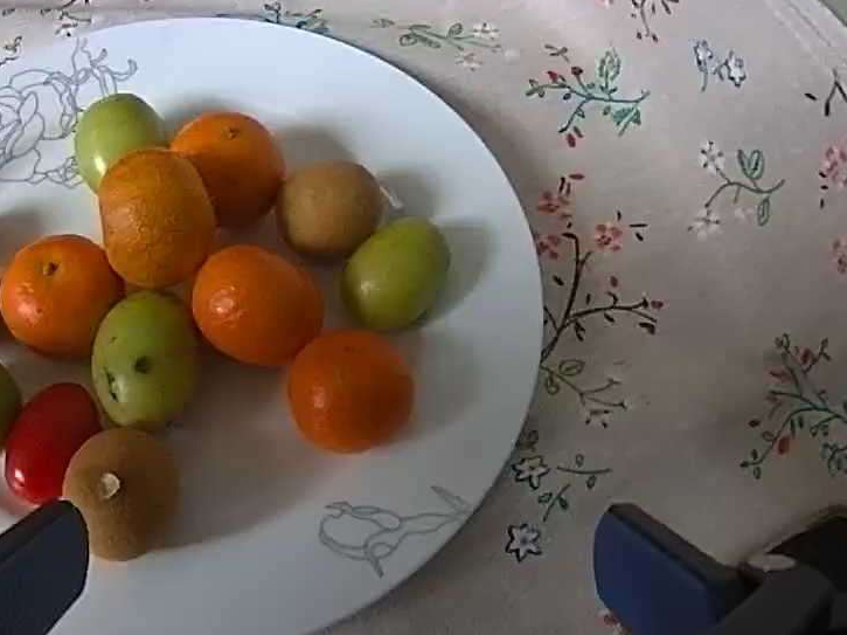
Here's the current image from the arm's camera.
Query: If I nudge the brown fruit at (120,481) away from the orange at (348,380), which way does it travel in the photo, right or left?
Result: left
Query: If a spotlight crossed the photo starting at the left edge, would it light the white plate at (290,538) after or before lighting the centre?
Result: before
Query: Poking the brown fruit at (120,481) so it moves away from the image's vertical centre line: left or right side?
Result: right
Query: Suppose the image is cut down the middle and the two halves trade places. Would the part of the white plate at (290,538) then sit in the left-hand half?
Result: no
